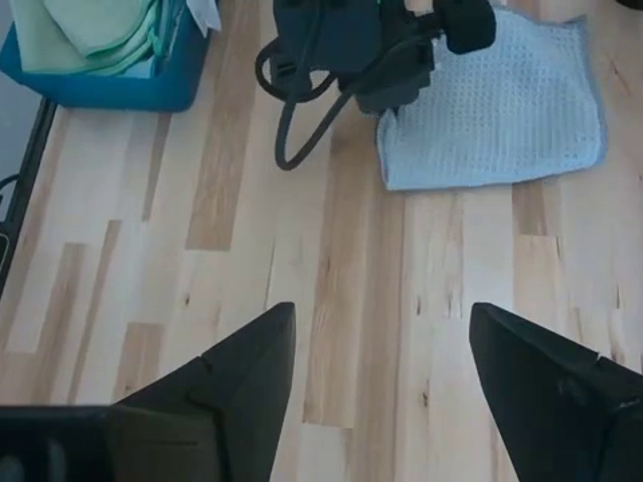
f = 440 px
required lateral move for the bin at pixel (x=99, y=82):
Left.
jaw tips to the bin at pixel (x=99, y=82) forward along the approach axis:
36 cm.
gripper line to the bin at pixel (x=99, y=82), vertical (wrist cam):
6 cm up.
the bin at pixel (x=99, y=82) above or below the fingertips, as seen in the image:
Above.
